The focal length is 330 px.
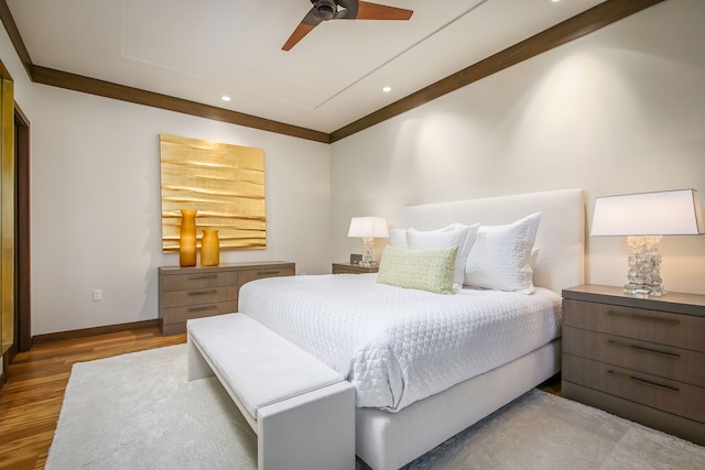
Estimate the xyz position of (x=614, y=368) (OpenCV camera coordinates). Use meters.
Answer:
(1.43, 0.73, 1.80)

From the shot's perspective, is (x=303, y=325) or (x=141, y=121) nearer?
(x=303, y=325)

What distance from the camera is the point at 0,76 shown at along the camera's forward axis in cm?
214

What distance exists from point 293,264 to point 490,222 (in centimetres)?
239

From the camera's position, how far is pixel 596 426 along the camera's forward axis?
169 cm

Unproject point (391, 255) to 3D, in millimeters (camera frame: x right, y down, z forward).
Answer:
(299, 160, 2514)

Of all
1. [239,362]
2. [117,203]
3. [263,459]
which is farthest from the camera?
[117,203]

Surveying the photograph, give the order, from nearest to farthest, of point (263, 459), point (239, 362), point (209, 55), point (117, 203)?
point (263, 459) → point (239, 362) → point (209, 55) → point (117, 203)

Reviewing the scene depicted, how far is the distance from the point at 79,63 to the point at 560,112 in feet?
13.7

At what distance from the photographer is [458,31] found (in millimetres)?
2553

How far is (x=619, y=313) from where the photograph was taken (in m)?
1.78

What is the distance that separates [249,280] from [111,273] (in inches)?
54.2

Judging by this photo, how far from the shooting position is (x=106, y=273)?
134 inches

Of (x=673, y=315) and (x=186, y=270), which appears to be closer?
(x=673, y=315)

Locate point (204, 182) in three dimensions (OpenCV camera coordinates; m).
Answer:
(-1.78, -0.64, 3.96)

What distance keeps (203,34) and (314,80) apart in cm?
112

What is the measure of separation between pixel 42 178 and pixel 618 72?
15.9 feet

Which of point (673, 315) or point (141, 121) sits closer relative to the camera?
point (673, 315)

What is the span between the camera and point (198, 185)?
3.91m

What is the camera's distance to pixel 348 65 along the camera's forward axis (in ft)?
10.2

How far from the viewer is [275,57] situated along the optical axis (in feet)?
9.71

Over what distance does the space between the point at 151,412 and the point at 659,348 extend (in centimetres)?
271

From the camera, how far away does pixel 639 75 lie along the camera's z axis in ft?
7.04
